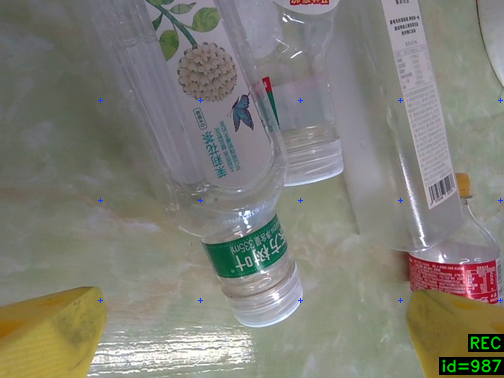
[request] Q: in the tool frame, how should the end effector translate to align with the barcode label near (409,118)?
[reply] 0.088 meters to the right, then 0.021 meters up
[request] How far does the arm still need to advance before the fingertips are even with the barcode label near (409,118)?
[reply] ~0.107 meters
